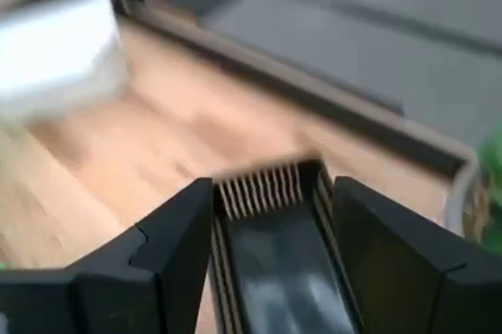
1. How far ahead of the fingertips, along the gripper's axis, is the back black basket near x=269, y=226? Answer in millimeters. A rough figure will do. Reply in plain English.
201 mm along the approach axis.
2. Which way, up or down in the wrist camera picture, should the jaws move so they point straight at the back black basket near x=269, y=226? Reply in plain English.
Go down.
